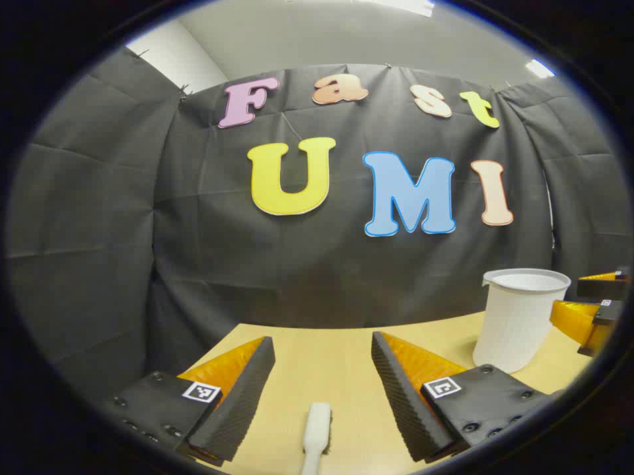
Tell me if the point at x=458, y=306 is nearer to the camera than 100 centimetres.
Yep.
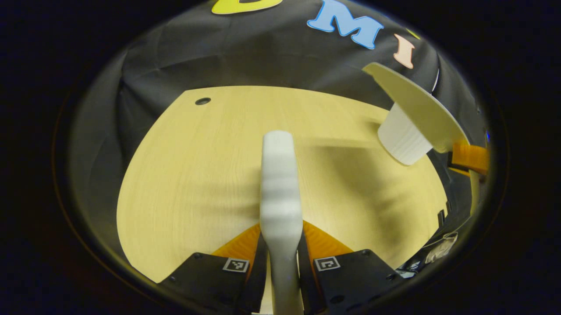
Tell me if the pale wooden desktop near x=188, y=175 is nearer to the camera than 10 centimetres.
Nope.
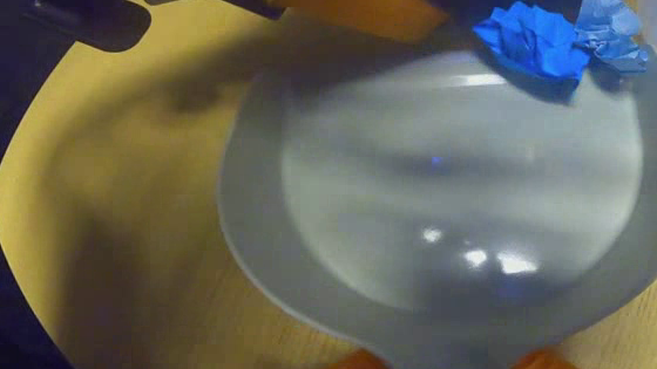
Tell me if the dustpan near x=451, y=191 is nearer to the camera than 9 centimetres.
Nope.
